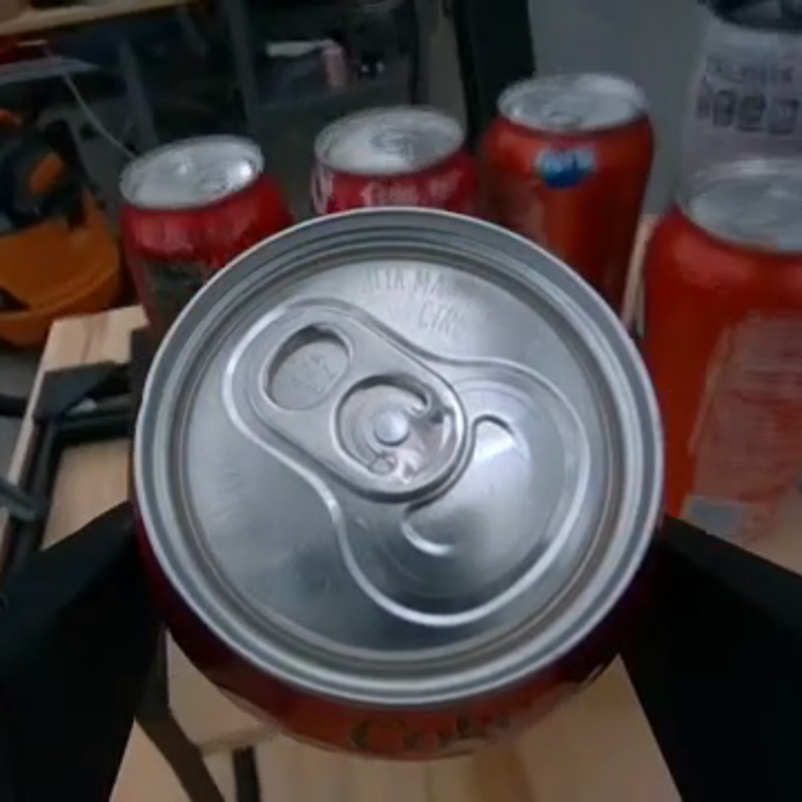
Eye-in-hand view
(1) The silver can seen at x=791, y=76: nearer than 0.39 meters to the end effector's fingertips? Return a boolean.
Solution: True
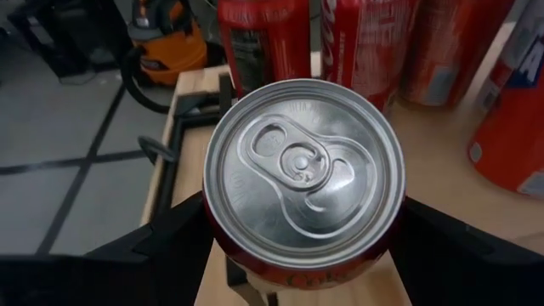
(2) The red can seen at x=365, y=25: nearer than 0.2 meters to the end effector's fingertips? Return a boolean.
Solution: True
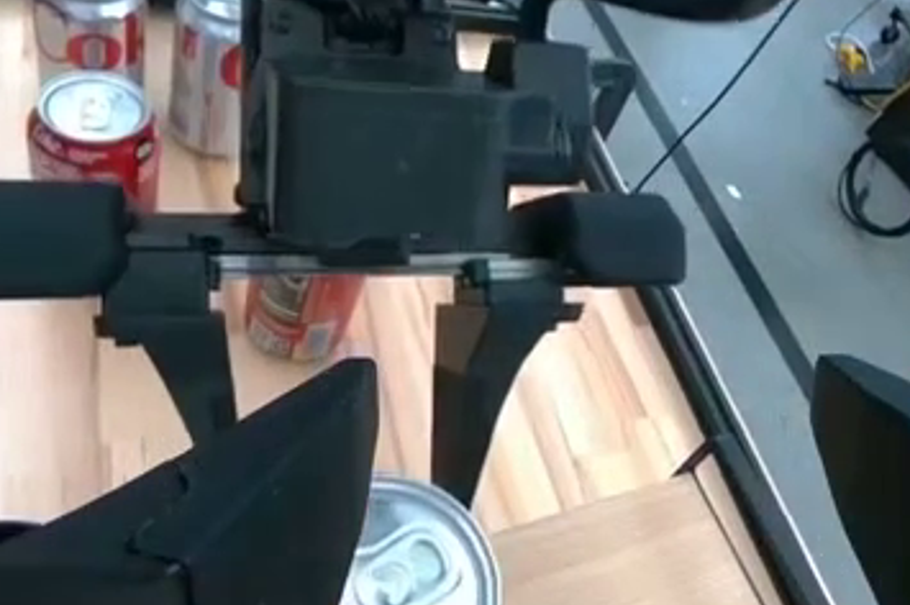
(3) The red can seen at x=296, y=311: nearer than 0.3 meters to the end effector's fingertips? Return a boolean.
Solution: False
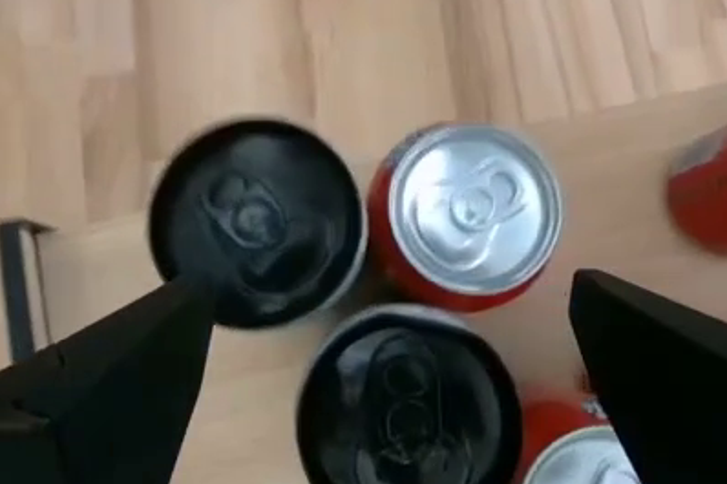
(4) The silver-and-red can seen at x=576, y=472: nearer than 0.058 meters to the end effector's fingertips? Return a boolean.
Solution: False
